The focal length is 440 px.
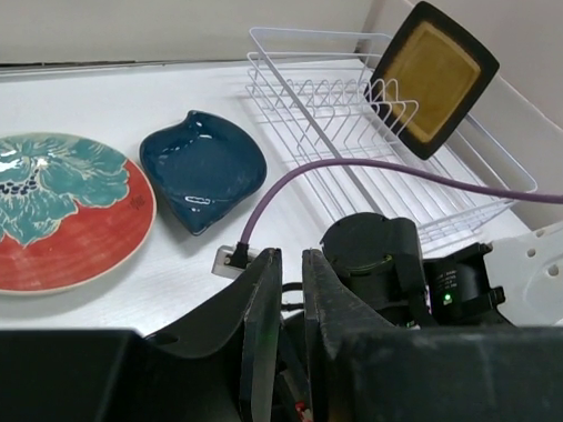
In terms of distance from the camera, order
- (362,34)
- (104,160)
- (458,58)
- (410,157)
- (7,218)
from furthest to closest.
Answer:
(362,34) > (410,157) > (458,58) > (104,160) > (7,218)

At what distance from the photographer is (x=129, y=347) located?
0.039 meters

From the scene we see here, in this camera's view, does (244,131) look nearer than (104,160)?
No

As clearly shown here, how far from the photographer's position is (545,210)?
748 millimetres

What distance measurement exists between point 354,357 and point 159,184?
1.674ft

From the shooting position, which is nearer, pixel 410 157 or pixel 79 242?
pixel 79 242

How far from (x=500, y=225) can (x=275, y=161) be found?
401mm

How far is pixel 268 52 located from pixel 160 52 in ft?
0.706

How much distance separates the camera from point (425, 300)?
30.9 centimetres

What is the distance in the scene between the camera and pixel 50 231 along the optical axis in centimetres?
45.7

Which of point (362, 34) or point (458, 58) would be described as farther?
point (362, 34)

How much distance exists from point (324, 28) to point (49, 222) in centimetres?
67.6

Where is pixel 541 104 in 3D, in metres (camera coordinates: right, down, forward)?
(0.449, -0.183, 0.718)

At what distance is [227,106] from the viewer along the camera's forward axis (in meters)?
0.701

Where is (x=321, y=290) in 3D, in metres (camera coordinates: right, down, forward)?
(0.009, 0.018, 0.101)

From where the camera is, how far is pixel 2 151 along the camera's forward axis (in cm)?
49.2

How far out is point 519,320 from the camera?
296 mm

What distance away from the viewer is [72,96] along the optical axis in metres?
0.609

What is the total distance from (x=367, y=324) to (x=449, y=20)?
2.270 feet

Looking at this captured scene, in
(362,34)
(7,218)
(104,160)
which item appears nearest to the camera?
(7,218)

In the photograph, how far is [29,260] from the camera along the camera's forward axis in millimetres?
428

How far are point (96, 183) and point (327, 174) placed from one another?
0.324 m

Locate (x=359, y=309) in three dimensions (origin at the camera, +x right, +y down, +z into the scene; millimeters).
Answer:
(16, 20, 90)
